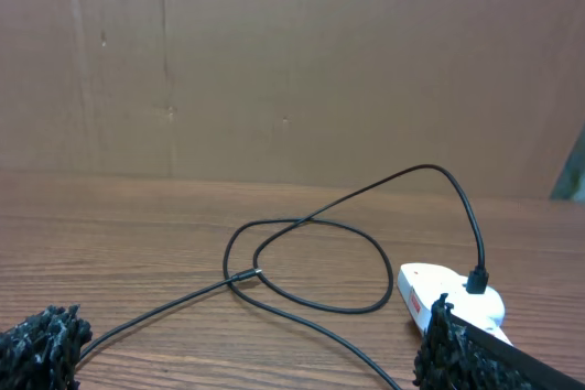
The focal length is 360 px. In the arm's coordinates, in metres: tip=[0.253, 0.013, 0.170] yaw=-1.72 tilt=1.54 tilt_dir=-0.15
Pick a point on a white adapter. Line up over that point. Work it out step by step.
White adapter: at (483, 314)
Going straight down, the gripper lands: below the image
Error right in the image ≈ 0.189 m
Error up in the image ≈ 0.145 m
Image right, in the arm's axes = (cos(yaw), sin(yaw)) = (cos(-1.72), sin(-1.72)) = (-0.149, -0.989)
Image up, in the arm's axes = (-sin(yaw), cos(yaw)) = (0.989, -0.149)
Move = error right × image right + error up × image up = 0.189 × (-0.149, -0.989) + 0.145 × (0.989, -0.149) = (0.115, -0.209) m
Goal = tip + move = (0.253, 0.013) + (0.115, -0.209) = (0.368, -0.196) m
Length of the move = √(0.115² + (-0.209)²) = 0.239 m
Lined up before the move (within 0.02 m)? 0.239 ≥ 0.02, so no
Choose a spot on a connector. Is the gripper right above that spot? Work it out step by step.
Connector: at (478, 279)
Going straight down, the gripper lands: below the image
Error right in the image ≈ 0.187 m
Error up in the image ≈ 0.161 m
Image right, in the arm's axes = (cos(yaw), sin(yaw)) = (cos(-1.72), sin(-1.72)) = (-0.149, -0.989)
Image up, in the arm's axes = (-sin(yaw), cos(yaw)) = (0.989, -0.149)
Move = error right × image right + error up × image up = 0.187 × (-0.149, -0.989) + 0.161 × (0.989, -0.149) = (0.131, -0.209) m
Goal = tip + move = (0.253, 0.013) + (0.131, -0.209) = (0.384, -0.196) m
Length of the move = √(0.131² + (-0.209)²) = 0.247 m
Lined up (within 0.02 m)? 0.247 ≥ 0.02, so no
